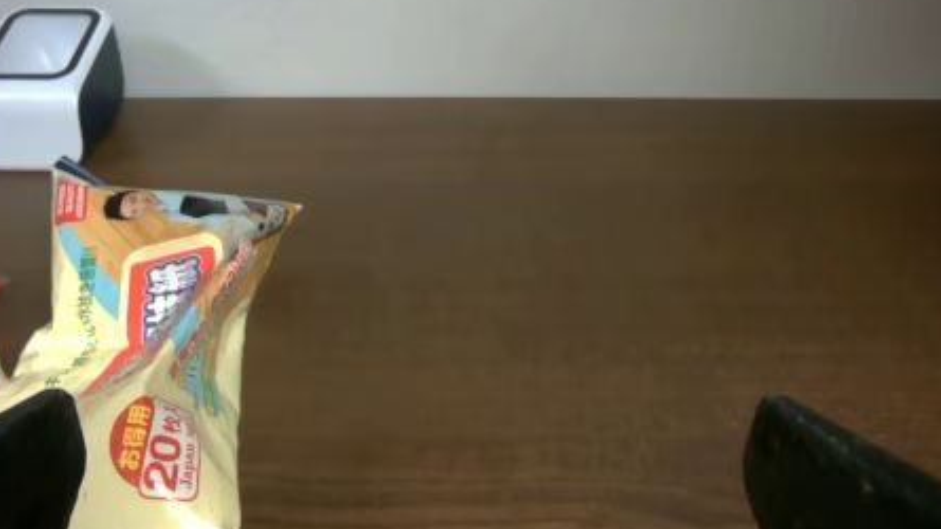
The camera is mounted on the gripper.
Is the yellow snack bag located at column 159, row 257 still farther away than 0.1 m along the line the tool tip is pointing? Return a boolean.

True

Does the yellow snack bag located at column 159, row 257 sit on the left-hand side of the gripper in this picture? Return a boolean.

True

